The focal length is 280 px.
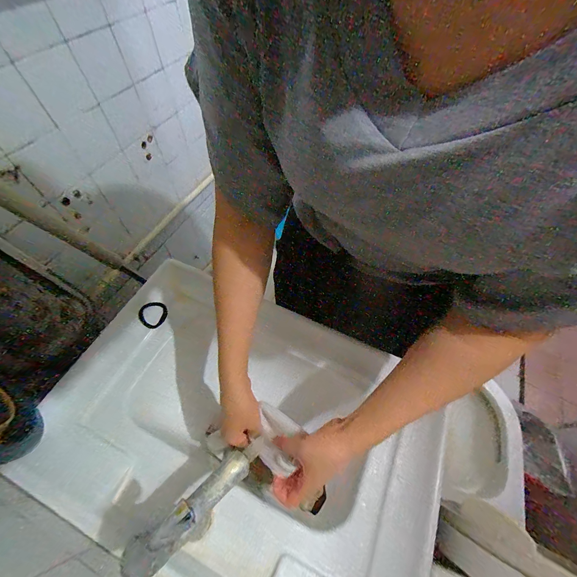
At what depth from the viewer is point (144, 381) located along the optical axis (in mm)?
499

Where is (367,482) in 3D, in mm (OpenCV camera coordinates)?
(121, 294, 419)

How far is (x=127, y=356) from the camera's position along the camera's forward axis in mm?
503

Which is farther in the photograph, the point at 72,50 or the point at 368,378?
the point at 72,50

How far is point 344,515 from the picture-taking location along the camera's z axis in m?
0.400

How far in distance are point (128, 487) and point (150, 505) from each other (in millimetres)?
47

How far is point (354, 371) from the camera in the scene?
493 millimetres

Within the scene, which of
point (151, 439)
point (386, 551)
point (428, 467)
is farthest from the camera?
point (151, 439)

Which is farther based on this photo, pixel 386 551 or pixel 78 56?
pixel 78 56

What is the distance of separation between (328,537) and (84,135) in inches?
35.08

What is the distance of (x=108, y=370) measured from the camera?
0.486 m

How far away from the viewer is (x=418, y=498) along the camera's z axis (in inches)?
15.43

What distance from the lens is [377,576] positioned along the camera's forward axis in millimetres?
353

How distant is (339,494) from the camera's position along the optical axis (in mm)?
417

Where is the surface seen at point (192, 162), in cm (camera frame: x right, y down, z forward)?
(-32.3, -43.2, 94.1)

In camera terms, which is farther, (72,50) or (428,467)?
(72,50)

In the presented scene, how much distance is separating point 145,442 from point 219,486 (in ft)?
0.746

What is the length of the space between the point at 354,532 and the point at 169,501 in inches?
10.65

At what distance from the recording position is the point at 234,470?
329mm

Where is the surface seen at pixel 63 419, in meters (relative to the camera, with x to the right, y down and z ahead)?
(-0.348, 0.202, 0.437)

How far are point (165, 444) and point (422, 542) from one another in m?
0.413

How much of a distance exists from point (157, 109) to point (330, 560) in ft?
3.372

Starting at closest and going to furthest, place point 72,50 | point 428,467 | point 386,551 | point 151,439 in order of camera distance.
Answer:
1. point 386,551
2. point 428,467
3. point 151,439
4. point 72,50
